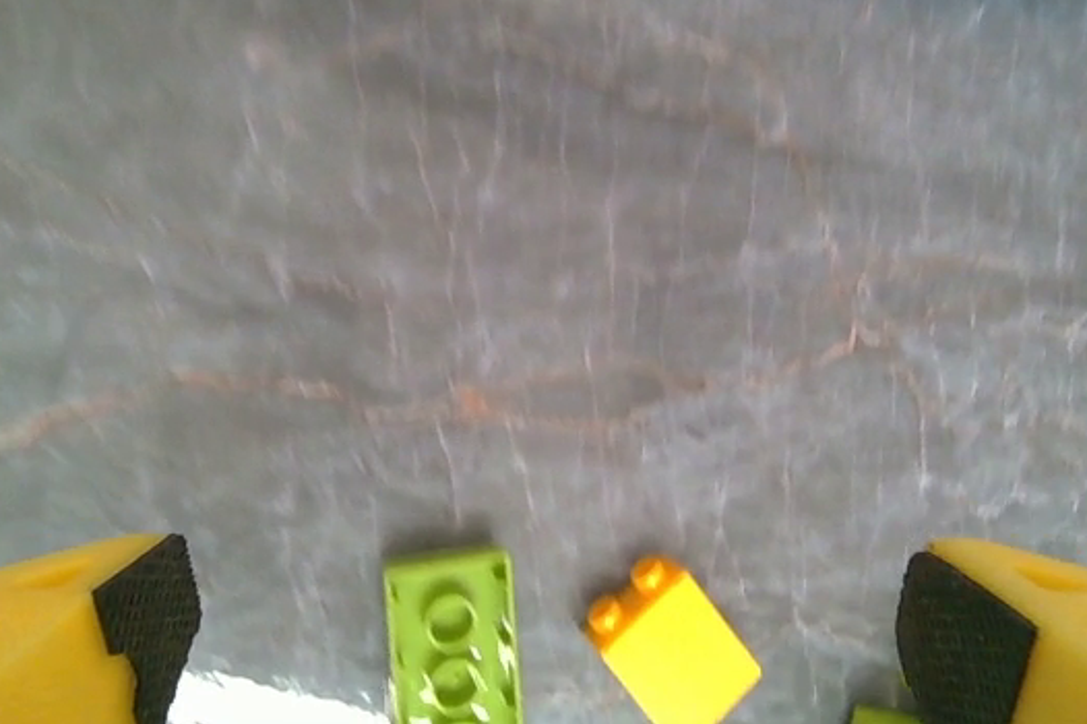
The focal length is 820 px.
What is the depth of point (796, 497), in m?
0.245
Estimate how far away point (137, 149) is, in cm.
19.9
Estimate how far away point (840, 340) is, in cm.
25.2
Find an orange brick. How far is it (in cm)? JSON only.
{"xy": [672, 648], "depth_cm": 21.6}
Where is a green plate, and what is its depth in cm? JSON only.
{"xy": [451, 646], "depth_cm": 20.2}
